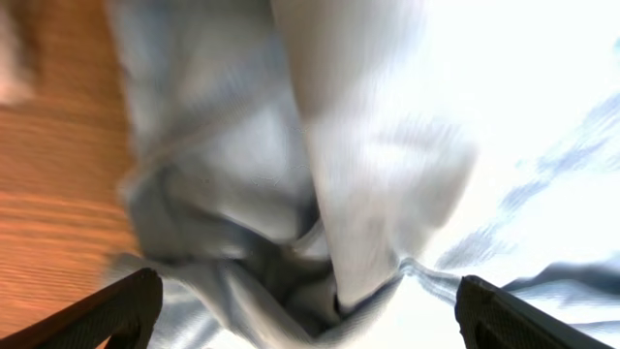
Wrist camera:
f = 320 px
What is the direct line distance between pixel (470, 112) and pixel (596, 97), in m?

Roughly 0.041 m

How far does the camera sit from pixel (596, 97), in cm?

Roughly 10.8 cm

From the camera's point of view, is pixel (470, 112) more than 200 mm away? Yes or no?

No

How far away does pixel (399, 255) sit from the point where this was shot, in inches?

Roughly 5.5 in

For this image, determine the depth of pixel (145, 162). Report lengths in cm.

Roughly 12.5 cm

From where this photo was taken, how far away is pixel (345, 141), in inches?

Roughly 4.6 in

